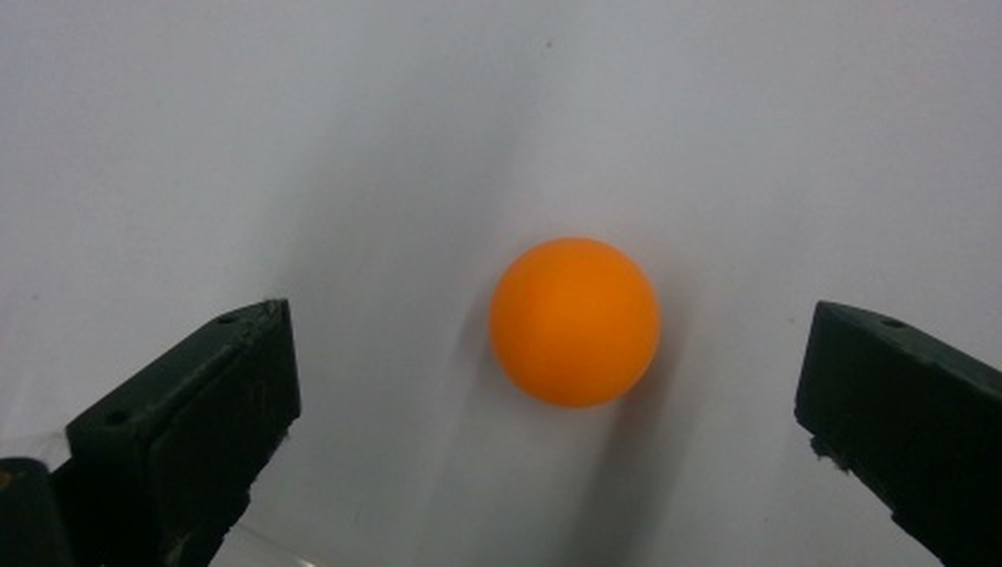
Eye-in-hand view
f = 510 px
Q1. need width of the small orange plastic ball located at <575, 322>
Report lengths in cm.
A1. Around 3.8cm across.

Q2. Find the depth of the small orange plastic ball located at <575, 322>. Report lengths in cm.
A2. It's about 10.6cm away.

